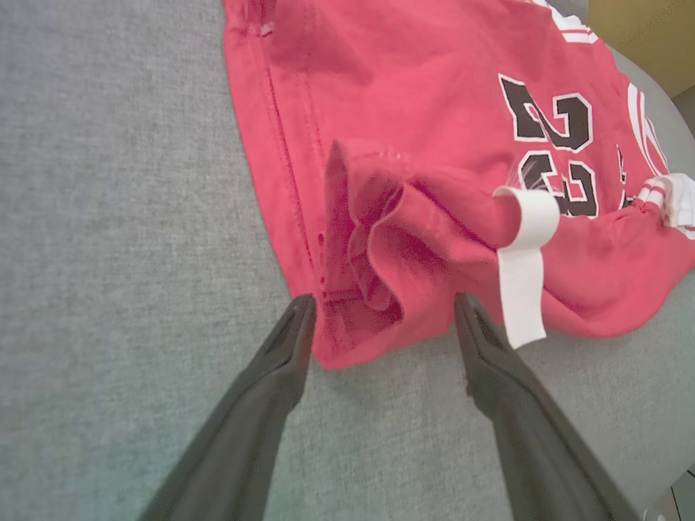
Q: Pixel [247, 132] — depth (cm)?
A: The depth is 14.3cm.
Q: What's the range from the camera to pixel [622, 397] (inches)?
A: It's roughly 8.1in from the lens.
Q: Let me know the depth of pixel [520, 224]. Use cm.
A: Its depth is about 10.8cm.
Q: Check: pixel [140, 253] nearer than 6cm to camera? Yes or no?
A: No
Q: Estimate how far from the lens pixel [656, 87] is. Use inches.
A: Somewhere near 19.5in.
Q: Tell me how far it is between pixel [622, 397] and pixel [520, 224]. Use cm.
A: Around 18.8cm.
